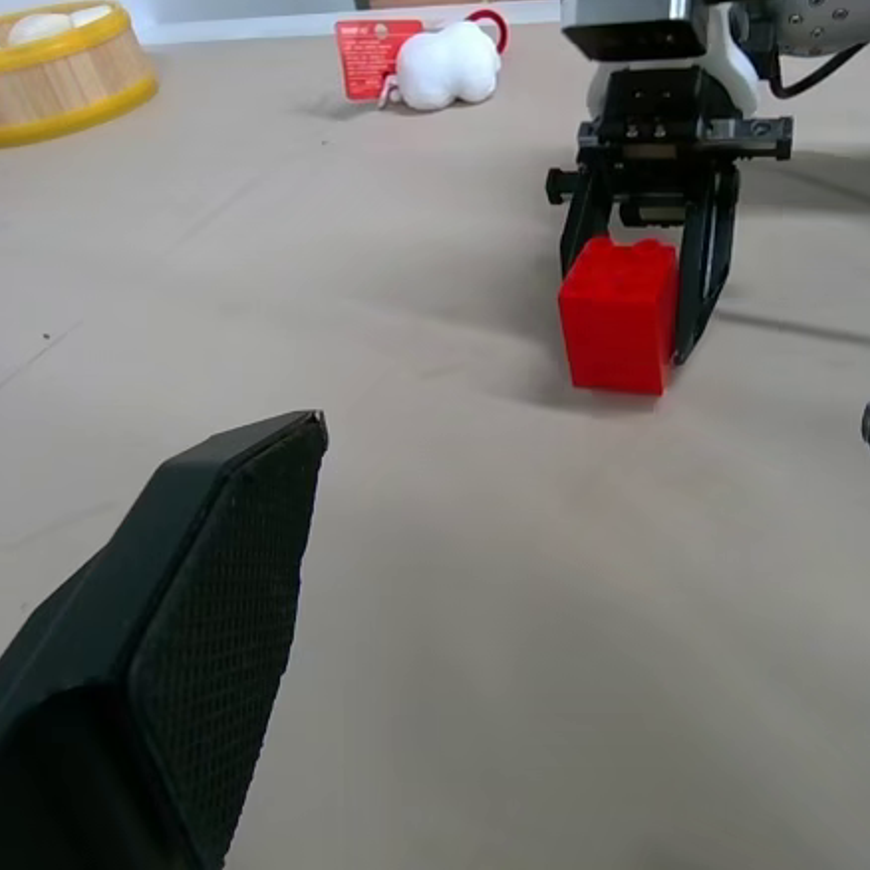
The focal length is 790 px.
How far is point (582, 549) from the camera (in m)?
0.218
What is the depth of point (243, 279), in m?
0.370
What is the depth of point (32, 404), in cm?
31.4
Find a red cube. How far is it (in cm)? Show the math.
Pixel: (620, 314)
Edge pixels: (610, 391), (622, 244)
Size in pixels = √((622 − 610)² + (391 − 244)²) = 147 px
Physical size ≈ 4.9 cm
Distance = focal length × physical size / size in pixels = 790 × 4.9 / 147 = 26.3 cm
